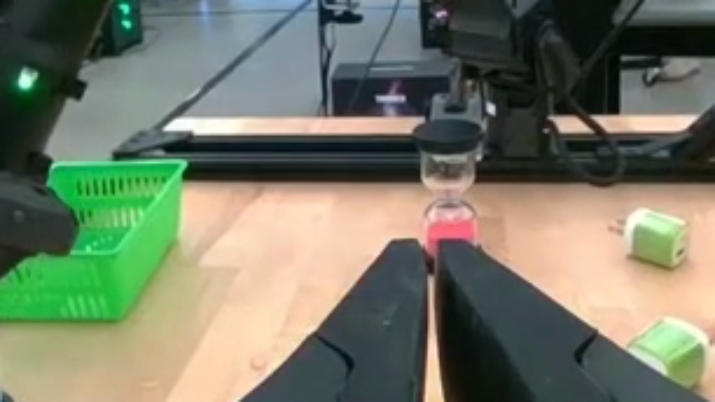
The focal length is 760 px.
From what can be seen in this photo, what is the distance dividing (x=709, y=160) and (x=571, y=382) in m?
0.633

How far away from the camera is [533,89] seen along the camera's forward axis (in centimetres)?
64.2

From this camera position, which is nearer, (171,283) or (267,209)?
(171,283)

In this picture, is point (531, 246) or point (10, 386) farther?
point (531, 246)

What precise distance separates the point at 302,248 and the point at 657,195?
0.952 ft

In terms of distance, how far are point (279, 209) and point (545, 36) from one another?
26.2 centimetres

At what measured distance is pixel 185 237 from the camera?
1.948 feet

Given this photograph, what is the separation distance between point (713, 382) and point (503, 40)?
0.995 ft

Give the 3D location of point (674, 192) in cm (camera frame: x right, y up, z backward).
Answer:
(25.7, 0.8, -61.8)

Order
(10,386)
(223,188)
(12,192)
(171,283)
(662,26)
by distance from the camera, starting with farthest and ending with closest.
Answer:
(662,26) → (223,188) → (171,283) → (10,386) → (12,192)

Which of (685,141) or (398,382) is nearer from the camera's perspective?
(398,382)

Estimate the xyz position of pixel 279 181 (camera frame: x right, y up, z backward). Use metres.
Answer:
(-0.071, 0.019, -0.685)

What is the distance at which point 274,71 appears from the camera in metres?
3.559

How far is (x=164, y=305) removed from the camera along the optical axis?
19.96 inches

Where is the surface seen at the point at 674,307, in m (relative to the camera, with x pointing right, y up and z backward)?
(0.194, -0.064, -0.471)

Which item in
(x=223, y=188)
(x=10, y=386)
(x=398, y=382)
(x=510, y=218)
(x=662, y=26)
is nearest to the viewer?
(x=398, y=382)

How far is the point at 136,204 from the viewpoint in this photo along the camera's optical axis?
23.62 inches

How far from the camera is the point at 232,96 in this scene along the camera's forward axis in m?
3.246

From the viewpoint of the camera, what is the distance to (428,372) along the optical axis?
428 mm

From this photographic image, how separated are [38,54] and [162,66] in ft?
11.853

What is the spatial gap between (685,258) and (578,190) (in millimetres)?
125

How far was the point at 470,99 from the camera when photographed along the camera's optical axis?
2.241ft

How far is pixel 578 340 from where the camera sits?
2.94 inches
